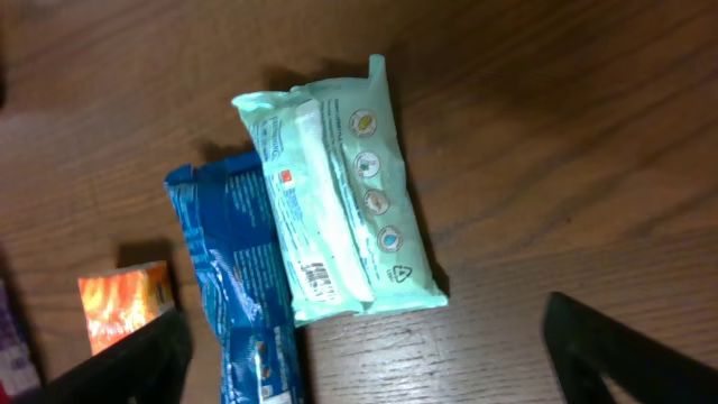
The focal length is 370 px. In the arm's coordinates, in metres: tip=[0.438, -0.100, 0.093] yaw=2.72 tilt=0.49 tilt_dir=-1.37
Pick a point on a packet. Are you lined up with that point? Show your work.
Packet: at (218, 192)
Going straight down, the gripper lands at: (408, 268)
Offset right in the image ≈ -0.101 m
Offset up in the image ≈ 0.036 m
Image right, in the arm's axes = (cos(yaw), sin(yaw)) = (cos(2.72), sin(2.72)) = (-0.912, 0.409)
Image up, in the arm's axes = (-sin(yaw), cos(yaw)) = (-0.409, -0.912)
Move = offset right × image right + offset up × image up = -0.101 × (-0.912, 0.409) + 0.036 × (-0.409, -0.912) = (0.077, -0.074) m
Goal = tip + move = (0.438, -0.100) + (0.077, -0.074) = (0.515, -0.174) m
Length of the move = √(0.077² + (-0.074)²) = 0.107 m
Lined up (within 0.02 m)? 0.107 ≥ 0.02, so no
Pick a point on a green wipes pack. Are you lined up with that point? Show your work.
Green wipes pack: at (322, 129)
Going straight down, the gripper lands at: (408, 268)
Offset right in the image ≈ -0.037 m
Offset up in the image ≈ 0.065 m
Image right, in the arm's axes = (cos(yaw), sin(yaw)) = (cos(2.72), sin(2.72)) = (-0.912, 0.409)
Image up, in the arm's axes = (-sin(yaw), cos(yaw)) = (-0.409, -0.912)
Move = offset right × image right + offset up × image up = -0.037 × (-0.912, 0.409) + 0.065 × (-0.409, -0.912) = (0.007, -0.074) m
Goal = tip + move = (0.438, -0.100) + (0.007, -0.074) = (0.445, -0.174) m
Length of the move = √(0.007² + (-0.074)²) = 0.074 m
Lined up (within 0.02 m)? 0.074 ≥ 0.02, so no
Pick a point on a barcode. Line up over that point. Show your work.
Barcode: at (315, 273)
Going straight down, the gripper lands at: (408, 268)
Offset right in the image ≈ -0.047 m
Offset up in the image ≈ -0.005 m
Image right, in the arm's axes = (cos(yaw), sin(yaw)) = (cos(2.72), sin(2.72)) = (-0.912, 0.409)
Image up, in the arm's axes = (-sin(yaw), cos(yaw)) = (-0.409, -0.912)
Move = offset right × image right + offset up × image up = -0.047 × (-0.912, 0.409) + (-0.005) × (-0.409, -0.912) = (0.045, -0.015) m
Goal = tip + move = (0.438, -0.100) + (0.045, -0.015) = (0.483, -0.115) m
Length of the move = √(0.045² + (-0.015)²) = 0.047 m
Lined up before moving (within 0.02 m)? 0.047 ≥ 0.02, so no
